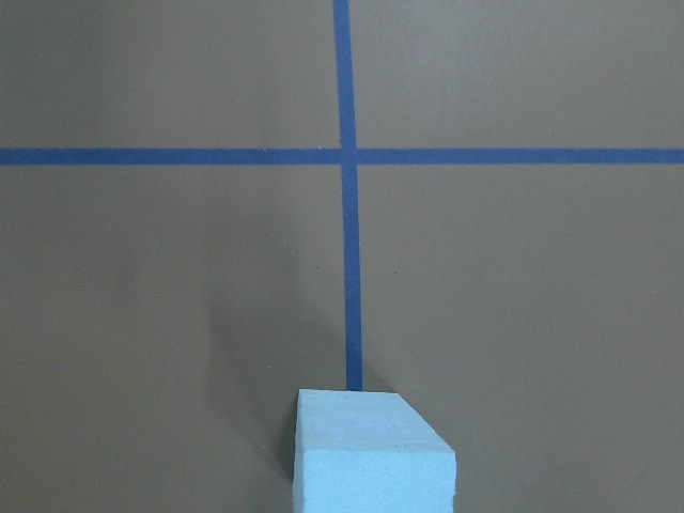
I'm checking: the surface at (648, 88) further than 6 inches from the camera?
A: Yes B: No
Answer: A
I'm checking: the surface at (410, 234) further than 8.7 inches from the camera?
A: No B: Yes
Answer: B
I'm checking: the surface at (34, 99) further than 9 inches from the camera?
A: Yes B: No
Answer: A
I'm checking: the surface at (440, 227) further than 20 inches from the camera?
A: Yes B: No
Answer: B
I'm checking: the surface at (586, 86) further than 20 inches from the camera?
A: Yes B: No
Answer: B
